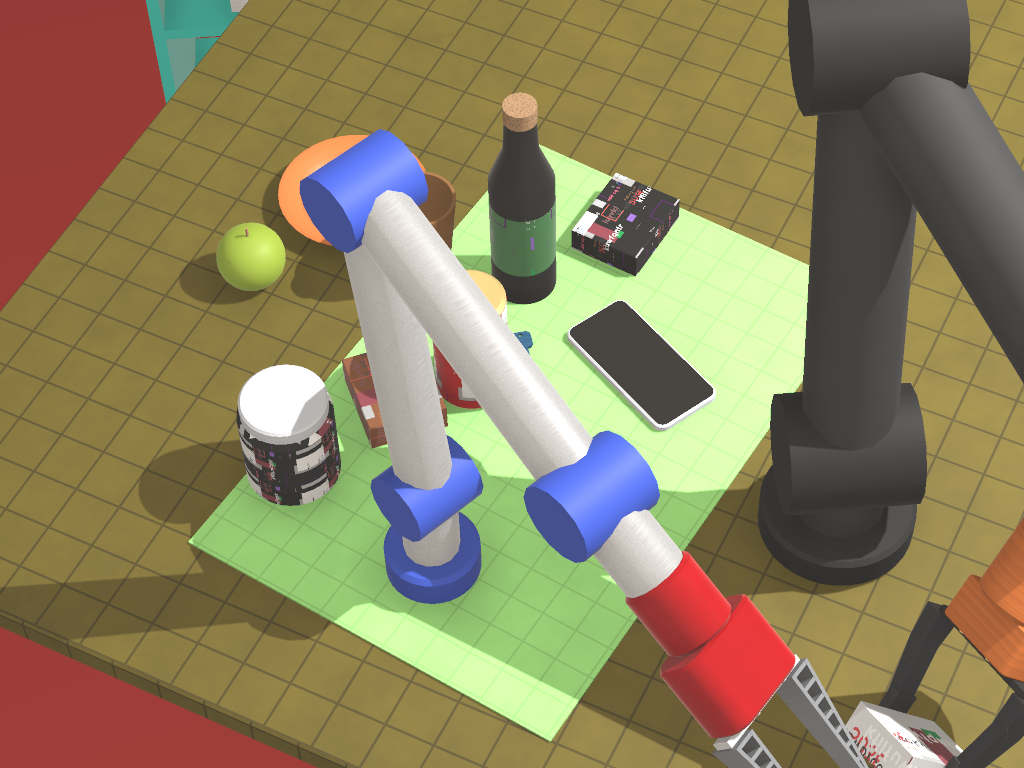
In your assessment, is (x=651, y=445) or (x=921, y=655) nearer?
(x=921, y=655)

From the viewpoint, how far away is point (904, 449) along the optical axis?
73.03 inches

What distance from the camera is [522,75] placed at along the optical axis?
232.4 centimetres

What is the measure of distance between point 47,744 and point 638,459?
63.02 inches

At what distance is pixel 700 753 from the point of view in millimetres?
1858

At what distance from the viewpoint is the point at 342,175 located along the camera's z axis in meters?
1.610

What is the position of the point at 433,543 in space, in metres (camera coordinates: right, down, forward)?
(-0.064, 0.131, 1.901)

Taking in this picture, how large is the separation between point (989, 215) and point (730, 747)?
1.344ft

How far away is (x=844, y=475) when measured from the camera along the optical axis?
185.7 cm

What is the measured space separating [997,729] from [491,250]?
0.689m

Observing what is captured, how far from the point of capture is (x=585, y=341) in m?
2.103

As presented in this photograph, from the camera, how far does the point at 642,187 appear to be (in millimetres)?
2189

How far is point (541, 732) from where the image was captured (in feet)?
6.136

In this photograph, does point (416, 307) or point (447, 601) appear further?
point (447, 601)

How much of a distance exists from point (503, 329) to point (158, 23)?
178.3 cm

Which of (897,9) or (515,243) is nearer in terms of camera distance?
(897,9)

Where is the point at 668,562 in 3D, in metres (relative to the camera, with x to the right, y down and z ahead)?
(0.104, 0.119, 1.549)

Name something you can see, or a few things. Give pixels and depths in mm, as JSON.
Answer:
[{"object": "bottle", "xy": [522, 207], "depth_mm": 2035}, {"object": "phone", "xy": [641, 365], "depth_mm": 2085}]
